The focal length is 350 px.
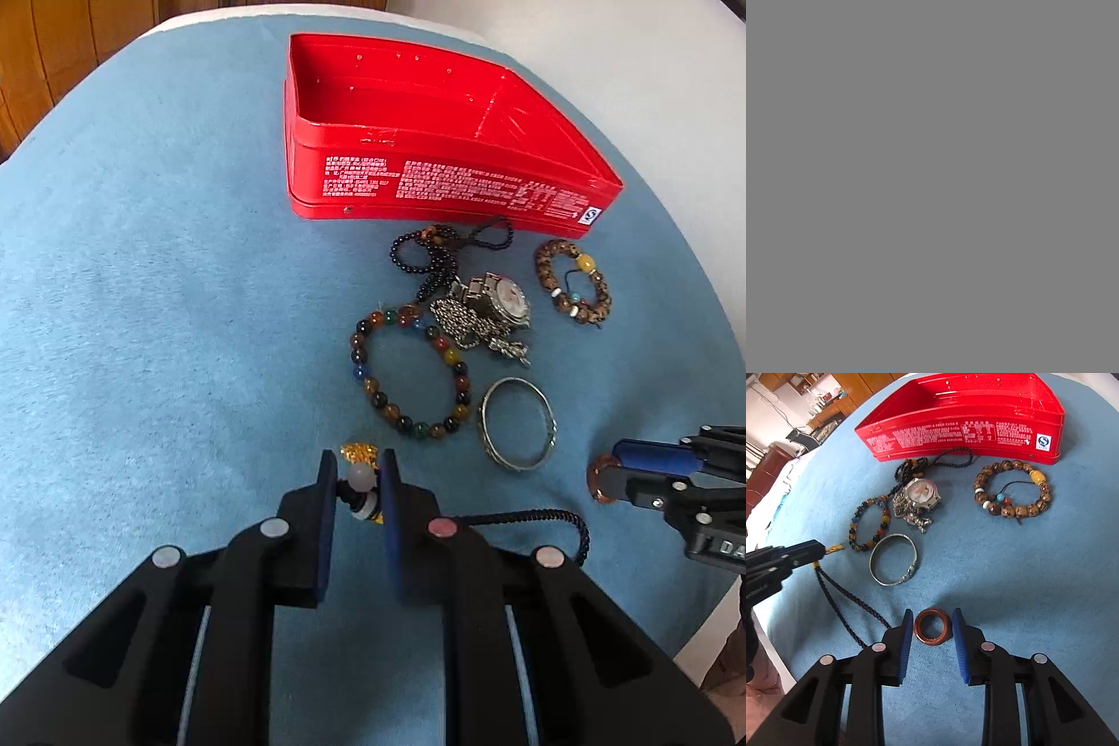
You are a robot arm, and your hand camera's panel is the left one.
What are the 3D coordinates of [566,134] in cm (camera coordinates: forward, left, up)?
(23.5, -18.2, 21.9)

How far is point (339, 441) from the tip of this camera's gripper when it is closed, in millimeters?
24

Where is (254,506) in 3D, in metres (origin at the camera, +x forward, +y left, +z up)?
(0.133, 0.048, -0.055)

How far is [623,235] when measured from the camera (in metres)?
0.284

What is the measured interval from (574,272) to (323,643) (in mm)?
283

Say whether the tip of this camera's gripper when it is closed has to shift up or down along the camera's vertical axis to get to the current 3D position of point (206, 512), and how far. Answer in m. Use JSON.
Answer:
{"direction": "down", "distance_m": 0.022}

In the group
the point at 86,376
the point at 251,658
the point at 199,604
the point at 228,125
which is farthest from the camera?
the point at 228,125

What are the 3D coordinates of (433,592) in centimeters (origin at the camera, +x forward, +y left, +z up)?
(6.5, -1.4, -4.8)

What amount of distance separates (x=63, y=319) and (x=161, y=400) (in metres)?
0.090

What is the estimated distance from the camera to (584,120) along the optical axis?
47.6 cm

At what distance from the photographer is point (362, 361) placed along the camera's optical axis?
16.6 centimetres

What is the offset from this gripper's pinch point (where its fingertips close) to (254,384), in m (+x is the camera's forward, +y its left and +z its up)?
(0.023, 0.046, 0.031)

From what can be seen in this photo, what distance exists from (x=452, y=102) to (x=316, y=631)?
480 millimetres

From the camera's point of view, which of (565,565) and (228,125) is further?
(228,125)

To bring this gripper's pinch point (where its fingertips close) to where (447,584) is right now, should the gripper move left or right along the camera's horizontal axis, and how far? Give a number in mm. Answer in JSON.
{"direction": "right", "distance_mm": 23}

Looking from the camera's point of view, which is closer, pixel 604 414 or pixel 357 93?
pixel 604 414

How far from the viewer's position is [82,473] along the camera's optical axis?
4.64 inches

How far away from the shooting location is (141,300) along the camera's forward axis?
0.157 meters

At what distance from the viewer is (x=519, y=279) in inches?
8.38

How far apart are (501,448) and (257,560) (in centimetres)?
13.4

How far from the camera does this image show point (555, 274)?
22.4cm

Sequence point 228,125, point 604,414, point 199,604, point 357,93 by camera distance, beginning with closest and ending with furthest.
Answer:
point 199,604
point 604,414
point 228,125
point 357,93

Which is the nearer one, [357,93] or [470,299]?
[470,299]

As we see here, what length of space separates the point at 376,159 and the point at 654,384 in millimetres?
252

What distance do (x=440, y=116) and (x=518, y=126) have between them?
90mm

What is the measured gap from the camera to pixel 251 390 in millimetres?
152

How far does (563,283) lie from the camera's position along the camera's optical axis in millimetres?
223
